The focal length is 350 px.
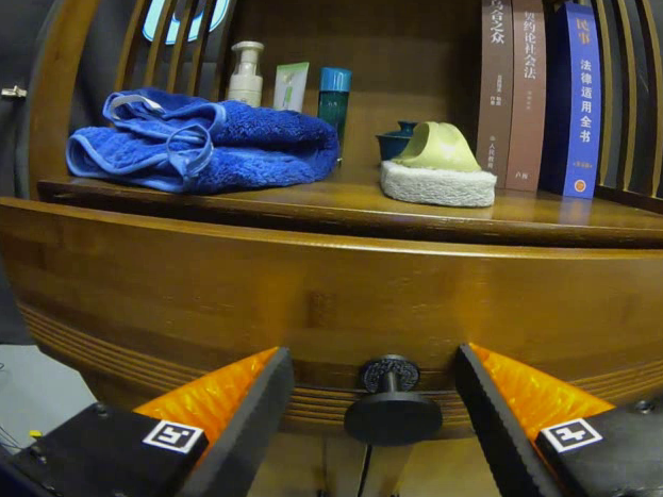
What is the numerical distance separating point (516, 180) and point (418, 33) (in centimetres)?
31.2

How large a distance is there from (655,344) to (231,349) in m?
0.235

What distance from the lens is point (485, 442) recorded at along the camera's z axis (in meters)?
0.092

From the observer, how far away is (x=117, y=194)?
0.591 feet

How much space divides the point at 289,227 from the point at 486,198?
0.399 feet

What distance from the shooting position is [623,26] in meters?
0.205

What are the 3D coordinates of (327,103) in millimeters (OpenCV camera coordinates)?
(-9, -198, 385)

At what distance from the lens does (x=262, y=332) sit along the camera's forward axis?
0.148 m

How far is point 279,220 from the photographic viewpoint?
173 mm

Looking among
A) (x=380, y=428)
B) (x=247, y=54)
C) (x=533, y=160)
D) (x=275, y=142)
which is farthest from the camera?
(x=247, y=54)

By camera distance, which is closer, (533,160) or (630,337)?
(630,337)

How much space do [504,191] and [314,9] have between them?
17.15 inches

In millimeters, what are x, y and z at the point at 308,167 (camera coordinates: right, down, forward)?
(-20, -72, 268)

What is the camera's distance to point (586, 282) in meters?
0.127

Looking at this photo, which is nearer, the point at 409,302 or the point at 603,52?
the point at 409,302

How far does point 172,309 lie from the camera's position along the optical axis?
151mm

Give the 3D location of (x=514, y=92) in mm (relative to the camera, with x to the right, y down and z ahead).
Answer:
(189, -187, 294)

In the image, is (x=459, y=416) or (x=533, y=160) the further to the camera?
(x=533, y=160)

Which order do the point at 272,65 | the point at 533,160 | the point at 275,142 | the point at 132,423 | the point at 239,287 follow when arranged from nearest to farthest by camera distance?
the point at 132,423, the point at 239,287, the point at 275,142, the point at 533,160, the point at 272,65

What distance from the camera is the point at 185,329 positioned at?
15.3 centimetres

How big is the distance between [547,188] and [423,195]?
244 millimetres

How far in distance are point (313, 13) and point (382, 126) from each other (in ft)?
0.808

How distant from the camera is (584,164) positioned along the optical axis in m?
0.291
